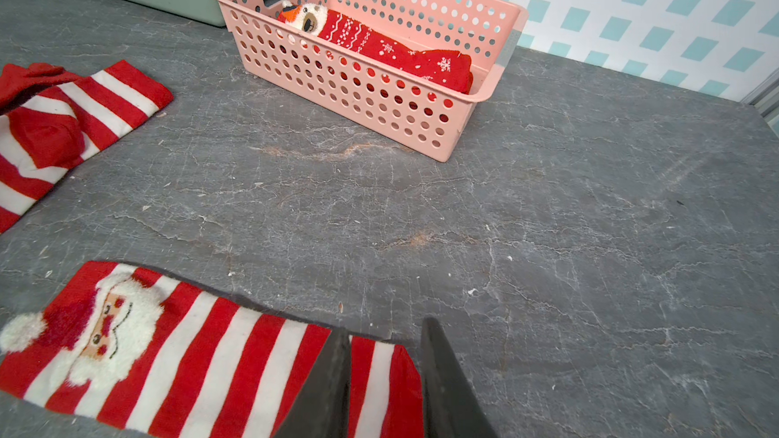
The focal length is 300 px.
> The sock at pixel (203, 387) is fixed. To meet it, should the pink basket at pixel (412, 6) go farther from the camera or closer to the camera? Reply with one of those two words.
closer
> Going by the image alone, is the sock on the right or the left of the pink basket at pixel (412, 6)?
left
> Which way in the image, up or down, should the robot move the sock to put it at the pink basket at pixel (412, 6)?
up
